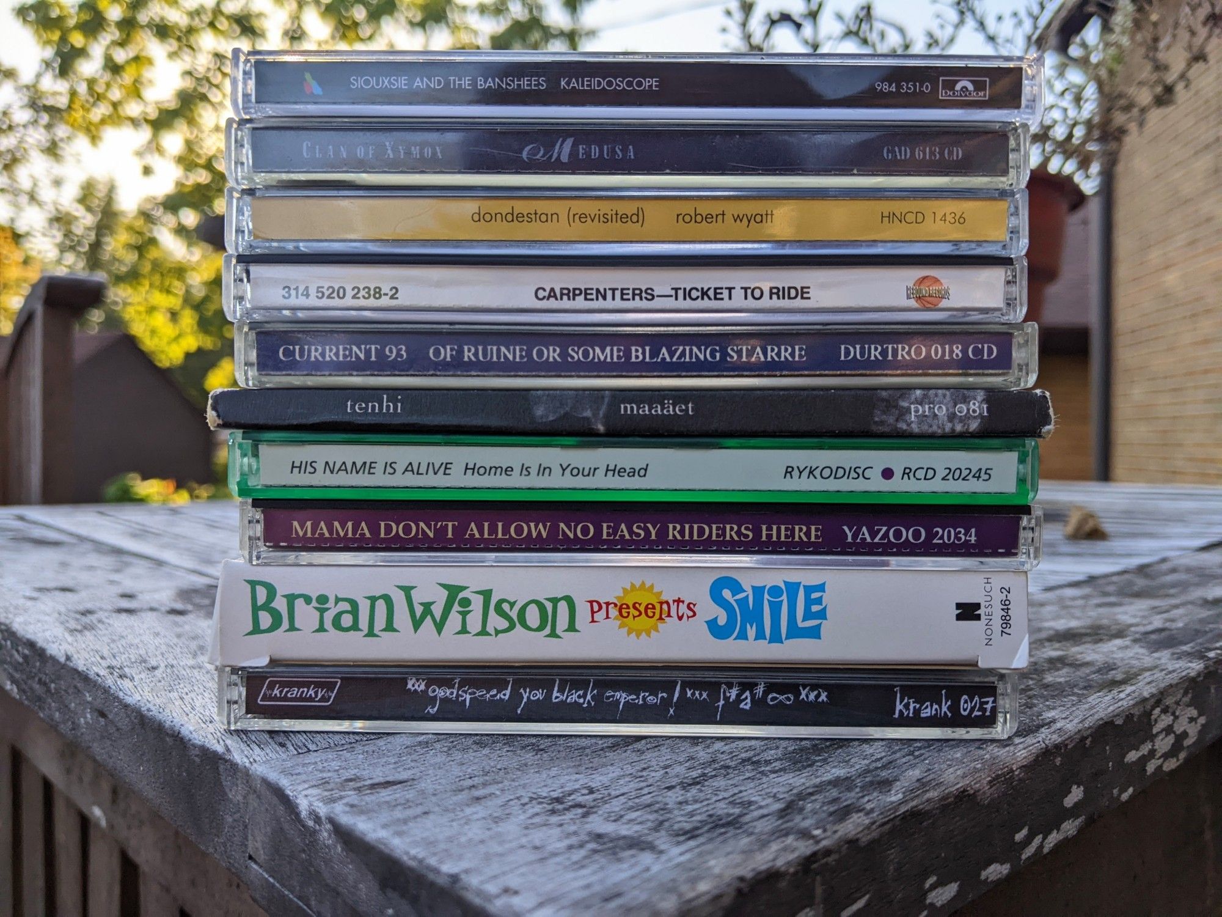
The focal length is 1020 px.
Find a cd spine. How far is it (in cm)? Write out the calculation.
Location: (635, 412)
Endpoints: (208, 412), (1051, 412)
Size in pixels = 1051 - 208 = 843 px
Physical size ≈ 13.1 cm
Distance from the camera = focal length * physical size / size in pixels = 1020 * 13.1 / 843 = 15.9 cm
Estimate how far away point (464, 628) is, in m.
0.159
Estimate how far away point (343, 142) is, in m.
0.163
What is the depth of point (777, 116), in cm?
16.4
